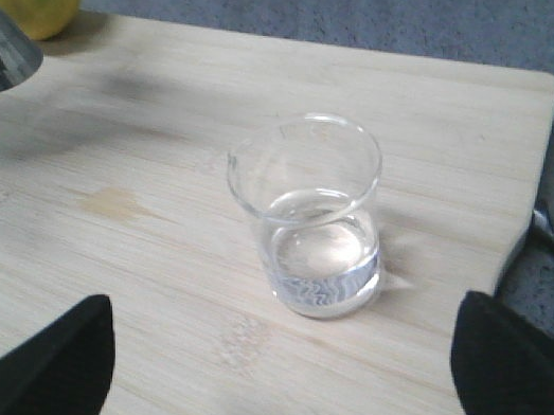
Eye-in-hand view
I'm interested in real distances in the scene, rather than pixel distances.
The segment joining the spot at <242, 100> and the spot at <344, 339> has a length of 16 cm.
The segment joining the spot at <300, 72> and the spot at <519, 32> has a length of 14 cm.
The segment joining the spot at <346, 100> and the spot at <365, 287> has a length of 12 cm.
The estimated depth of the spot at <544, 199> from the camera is 23 cm.
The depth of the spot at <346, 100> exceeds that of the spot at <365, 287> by 8 cm.
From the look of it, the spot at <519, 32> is 32 cm from the camera.
